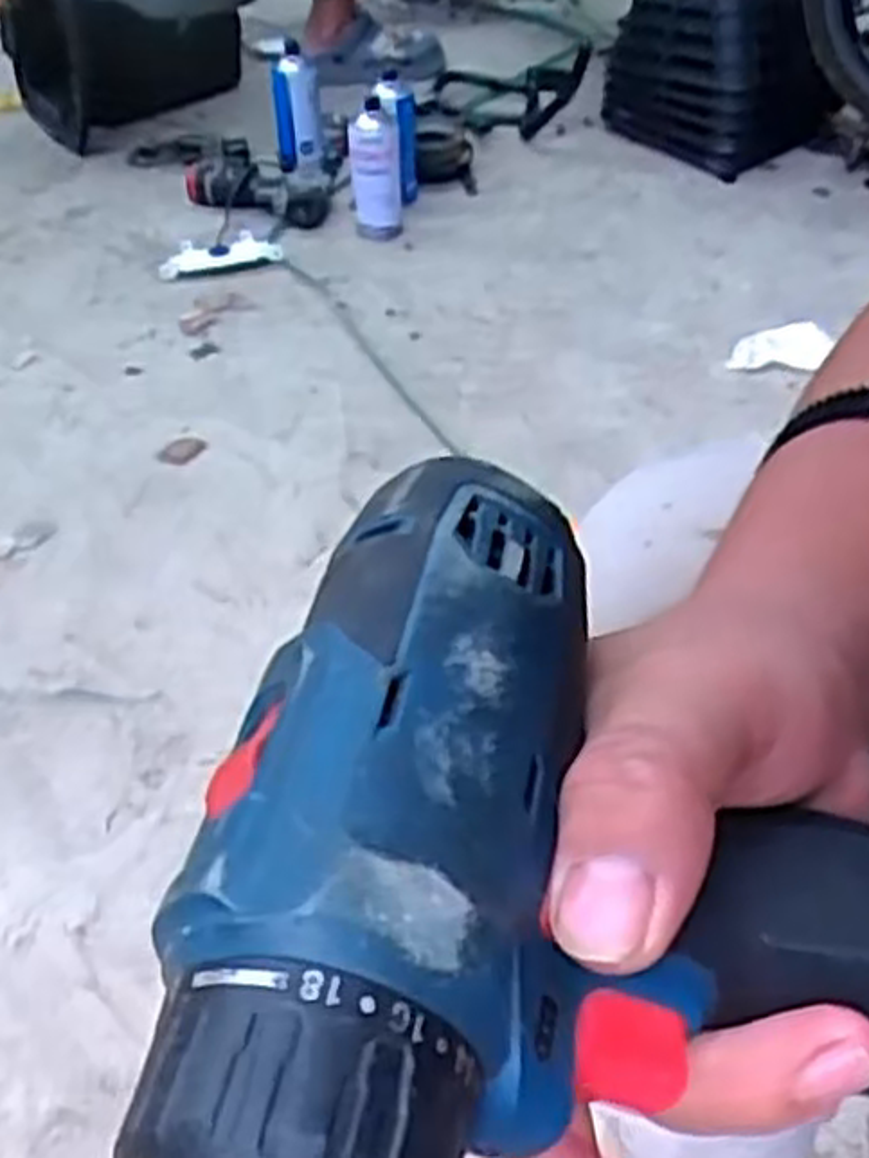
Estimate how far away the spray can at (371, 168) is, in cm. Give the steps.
Endpoints: (371, 95), (378, 240)
Real span ≈ 17.8 cm
Apparent span = √((378 − 371)² + (240 − 95)²) = 145 px
Focal length ≈ 1220 px
Distance from the camera = focal length × real span ÷ apparent span = 1220 × 17.8 ÷ 145 = 149.8 cm
